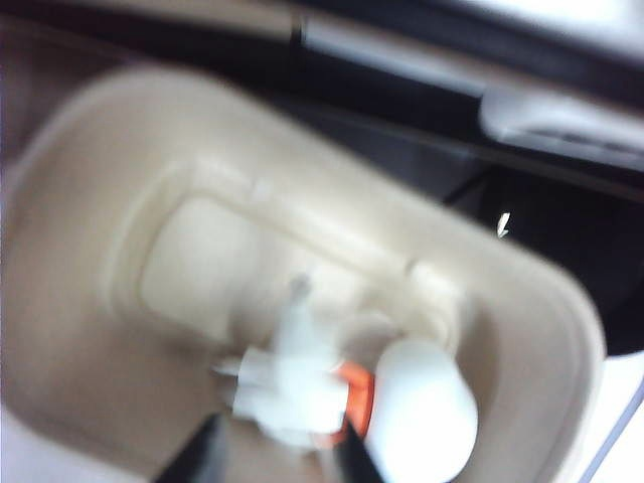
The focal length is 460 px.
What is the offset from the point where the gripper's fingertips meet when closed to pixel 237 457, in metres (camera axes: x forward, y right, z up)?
(0.060, -0.021, -0.036)

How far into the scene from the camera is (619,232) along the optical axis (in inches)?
7.18

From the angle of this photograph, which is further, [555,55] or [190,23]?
[190,23]

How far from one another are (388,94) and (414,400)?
4.02 inches

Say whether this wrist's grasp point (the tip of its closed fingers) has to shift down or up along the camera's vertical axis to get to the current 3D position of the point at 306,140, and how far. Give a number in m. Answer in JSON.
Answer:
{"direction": "up", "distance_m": 0.067}

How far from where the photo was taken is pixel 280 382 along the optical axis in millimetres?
156

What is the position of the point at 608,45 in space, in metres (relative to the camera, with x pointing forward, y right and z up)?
(0.076, 0.046, 0.032)

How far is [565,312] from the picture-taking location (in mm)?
154

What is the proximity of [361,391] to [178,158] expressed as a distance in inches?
4.27

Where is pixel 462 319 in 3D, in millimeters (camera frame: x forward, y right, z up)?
(191, 56, -33)

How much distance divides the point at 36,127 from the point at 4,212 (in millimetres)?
58

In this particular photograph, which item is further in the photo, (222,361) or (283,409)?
(222,361)

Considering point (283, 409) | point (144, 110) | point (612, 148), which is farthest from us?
point (283, 409)

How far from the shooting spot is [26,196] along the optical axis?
4.99 inches

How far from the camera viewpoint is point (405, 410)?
15.7 cm

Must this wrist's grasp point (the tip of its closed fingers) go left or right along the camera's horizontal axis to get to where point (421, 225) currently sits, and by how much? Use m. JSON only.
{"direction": "right", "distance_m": 0.040}

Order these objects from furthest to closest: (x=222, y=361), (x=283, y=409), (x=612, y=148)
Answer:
(x=222, y=361)
(x=283, y=409)
(x=612, y=148)

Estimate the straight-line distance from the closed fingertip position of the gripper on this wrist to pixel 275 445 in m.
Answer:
0.078

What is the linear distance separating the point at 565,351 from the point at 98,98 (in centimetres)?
16.5

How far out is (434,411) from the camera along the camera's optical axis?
6.18 inches

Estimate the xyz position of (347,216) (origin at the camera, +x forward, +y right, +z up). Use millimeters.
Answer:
(182, 8, 9)

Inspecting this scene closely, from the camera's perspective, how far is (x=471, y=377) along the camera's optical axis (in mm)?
187

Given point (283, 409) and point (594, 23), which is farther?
point (283, 409)

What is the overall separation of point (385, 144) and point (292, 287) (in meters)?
0.068

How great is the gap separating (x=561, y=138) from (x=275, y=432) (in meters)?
0.128

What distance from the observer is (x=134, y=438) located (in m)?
0.143

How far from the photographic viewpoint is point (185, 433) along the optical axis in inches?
6.07
